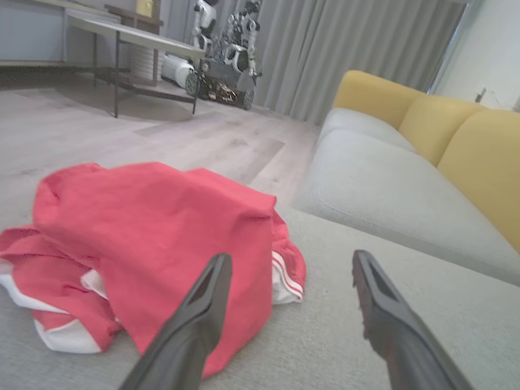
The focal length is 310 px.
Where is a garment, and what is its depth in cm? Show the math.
Location: (101, 266)
Opposite edges: (127, 332), (156, 163)
Size in pixels = √((156 − 127)² + (332 − 163)²) = 171 px
Physical size ≈ 12.7 cm
Distance from the camera = focal length × physical size / size in pixels = 310 × 12.7 / 171 = 23.0 cm
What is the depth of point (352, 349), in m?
0.266
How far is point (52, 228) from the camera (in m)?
0.214
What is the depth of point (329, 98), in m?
3.527
